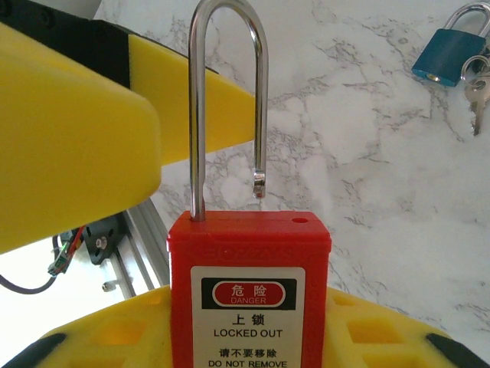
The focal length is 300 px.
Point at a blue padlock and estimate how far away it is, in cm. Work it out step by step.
Pixel: (452, 46)
Endpoints: (439, 29), (473, 55)
Size in the image = sqrt((473 - 439)**2 + (55 - 29)**2) = 43 px
Real size ~ 2.3 cm
Distance from the camera = focal length * real size / size in the image = 300 * 2.3 / 43 = 16.0 cm
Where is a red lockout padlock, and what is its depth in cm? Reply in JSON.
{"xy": [249, 268], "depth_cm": 6.9}
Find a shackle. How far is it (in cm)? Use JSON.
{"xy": [201, 22], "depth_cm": 7.8}
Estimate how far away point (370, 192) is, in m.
0.184
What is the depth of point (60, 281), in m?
0.422
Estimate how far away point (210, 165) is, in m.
0.269
